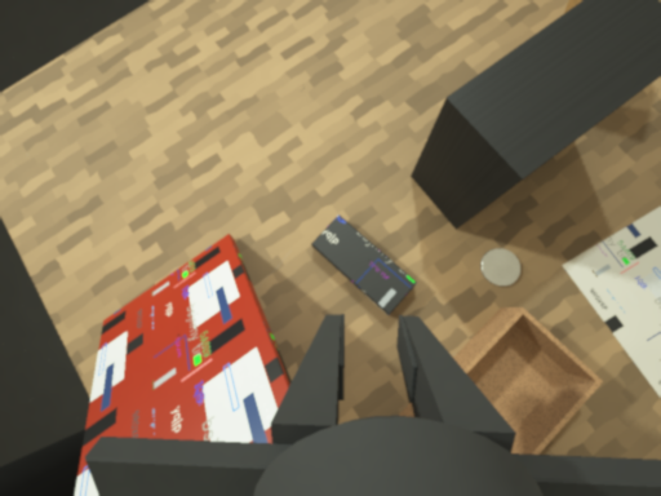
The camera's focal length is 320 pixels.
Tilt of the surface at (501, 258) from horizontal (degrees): 0
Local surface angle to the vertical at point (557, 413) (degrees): 1
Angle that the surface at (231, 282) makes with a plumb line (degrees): 52
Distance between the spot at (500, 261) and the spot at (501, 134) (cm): 10
